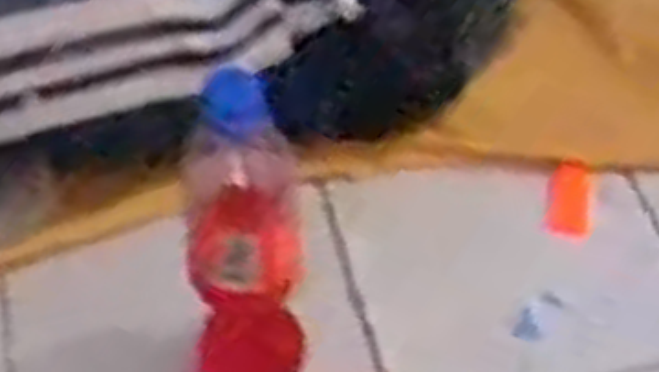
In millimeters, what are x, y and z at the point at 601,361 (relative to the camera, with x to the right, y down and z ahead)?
(159, 103, 805)

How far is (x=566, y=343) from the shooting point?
81.3 centimetres

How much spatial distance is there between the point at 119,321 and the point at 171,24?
0.652ft

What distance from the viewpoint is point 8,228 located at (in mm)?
848

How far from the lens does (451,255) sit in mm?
874

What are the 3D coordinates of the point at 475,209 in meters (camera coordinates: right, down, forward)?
(0.092, 0.015, 0.878)

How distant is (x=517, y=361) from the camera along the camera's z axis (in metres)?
0.796

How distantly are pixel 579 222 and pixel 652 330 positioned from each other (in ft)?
0.292

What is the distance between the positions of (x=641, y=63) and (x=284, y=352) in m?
0.390

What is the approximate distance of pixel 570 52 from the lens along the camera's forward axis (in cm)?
101.4

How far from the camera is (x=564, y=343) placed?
81.3 centimetres

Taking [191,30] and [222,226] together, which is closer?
[222,226]

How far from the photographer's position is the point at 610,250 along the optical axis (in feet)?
2.854

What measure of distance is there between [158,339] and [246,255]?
230 mm

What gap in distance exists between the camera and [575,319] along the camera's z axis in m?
0.828

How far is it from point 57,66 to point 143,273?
0.515ft

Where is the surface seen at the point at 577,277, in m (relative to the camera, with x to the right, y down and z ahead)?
(0.154, 0.057, 0.858)

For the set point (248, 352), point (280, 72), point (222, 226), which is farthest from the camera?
point (280, 72)

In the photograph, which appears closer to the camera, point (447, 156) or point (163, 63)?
point (163, 63)

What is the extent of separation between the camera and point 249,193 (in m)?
0.684

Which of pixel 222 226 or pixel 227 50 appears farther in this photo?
pixel 227 50

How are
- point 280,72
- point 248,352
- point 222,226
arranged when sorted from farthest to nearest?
point 280,72, point 248,352, point 222,226

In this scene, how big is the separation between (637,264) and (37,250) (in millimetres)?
367
